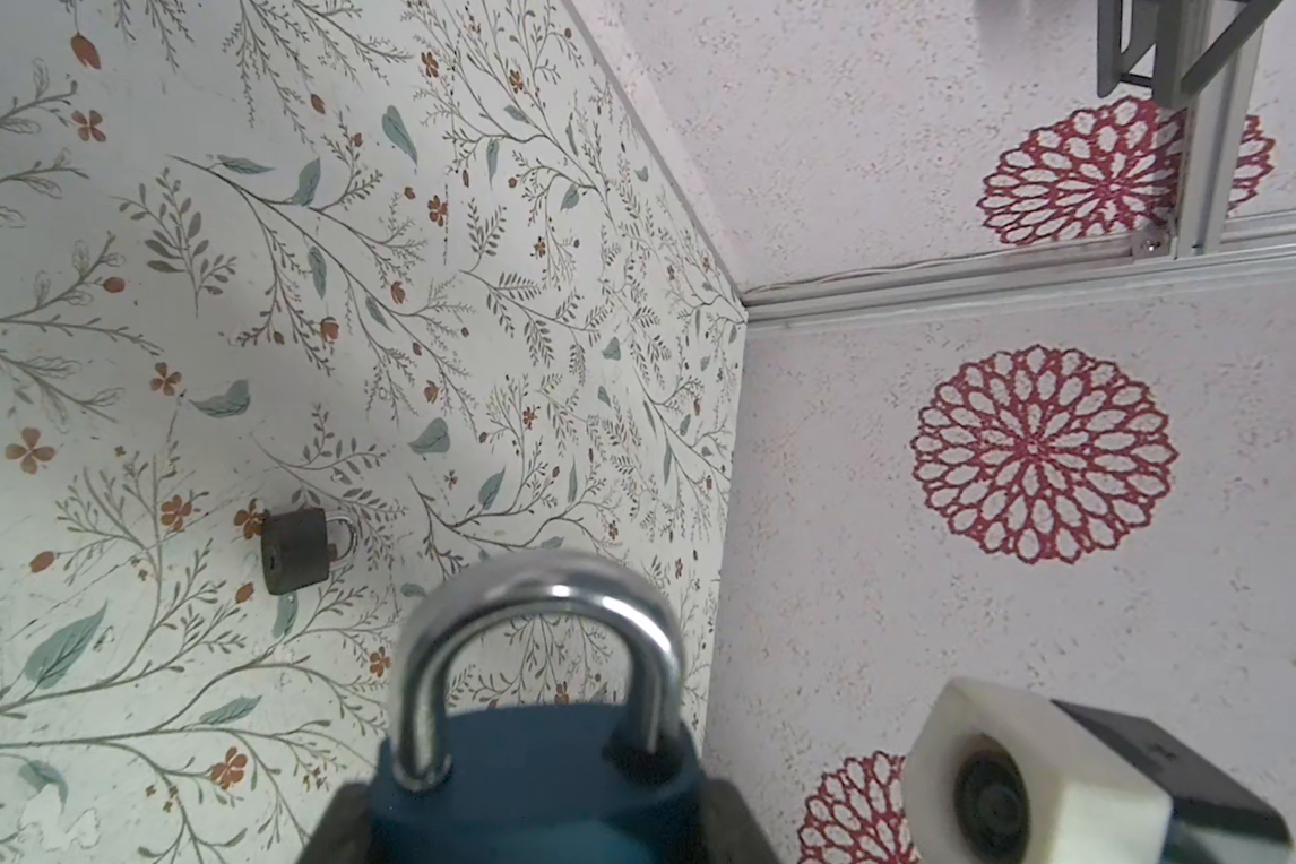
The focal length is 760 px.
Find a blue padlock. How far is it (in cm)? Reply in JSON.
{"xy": [534, 808], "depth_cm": 8.2}
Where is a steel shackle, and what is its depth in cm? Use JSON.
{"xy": [511, 586], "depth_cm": 7.7}
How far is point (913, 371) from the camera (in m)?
0.810
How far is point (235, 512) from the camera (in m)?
0.328
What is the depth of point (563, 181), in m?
0.568
